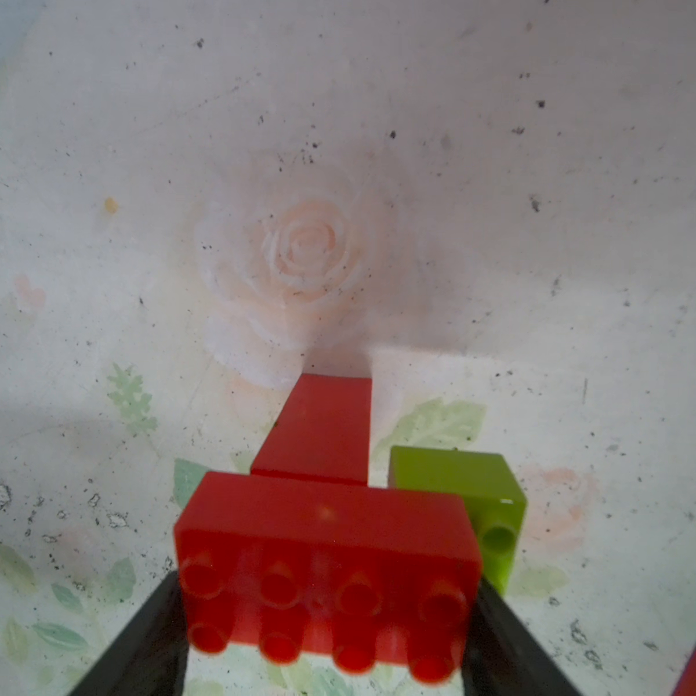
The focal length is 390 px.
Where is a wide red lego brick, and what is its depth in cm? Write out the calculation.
Position in the image: (340, 571)
Edges: (178, 563), (475, 592)
Size in pixels = sqrt((475 - 178)**2 + (592 - 563)**2) = 298 px
True size ~ 6.1 cm
Depth = focal length * true size / size in pixels = 390 * 6.1 / 298 = 8.0 cm
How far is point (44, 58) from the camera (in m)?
0.16
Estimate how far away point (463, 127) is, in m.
0.14
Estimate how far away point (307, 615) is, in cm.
8.2
